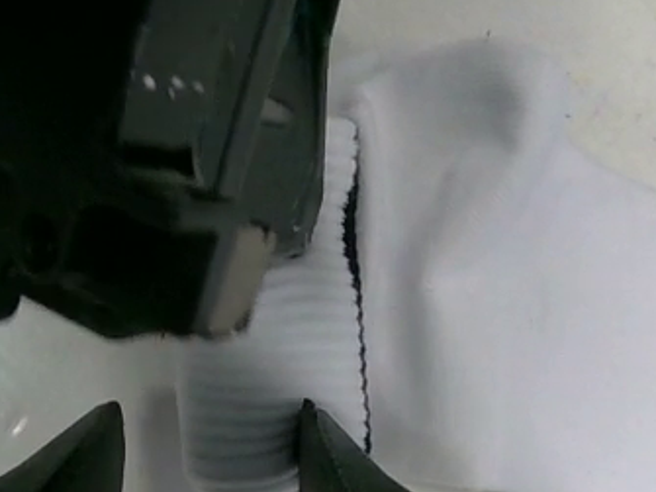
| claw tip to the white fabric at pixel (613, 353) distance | 10.0 centimetres |
